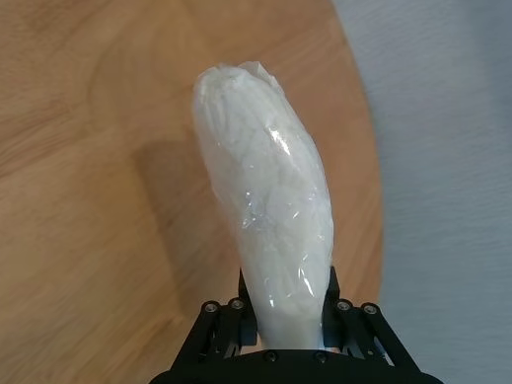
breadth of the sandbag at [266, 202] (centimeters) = 3.8
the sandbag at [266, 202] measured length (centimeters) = 10.3
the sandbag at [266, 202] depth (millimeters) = 133
